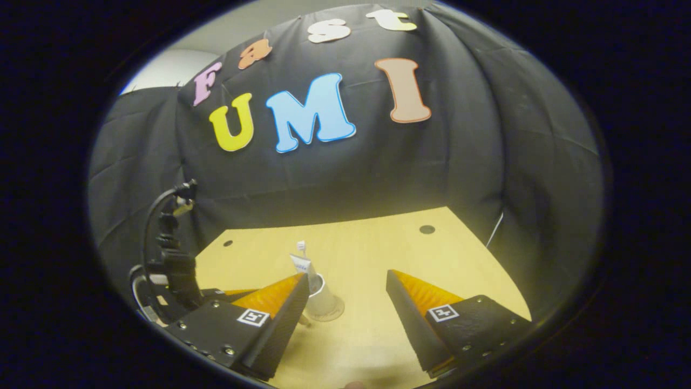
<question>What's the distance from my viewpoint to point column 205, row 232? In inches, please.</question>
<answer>36.5 inches</answer>
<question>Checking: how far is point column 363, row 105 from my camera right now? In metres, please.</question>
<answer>0.524 metres</answer>
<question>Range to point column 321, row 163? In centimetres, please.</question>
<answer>65.9 centimetres</answer>
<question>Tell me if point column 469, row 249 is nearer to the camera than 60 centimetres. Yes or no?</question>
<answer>Yes</answer>
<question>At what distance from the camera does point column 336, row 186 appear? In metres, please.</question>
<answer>0.682 metres</answer>
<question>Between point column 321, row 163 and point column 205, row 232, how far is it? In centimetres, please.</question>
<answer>104.2 centimetres</answer>
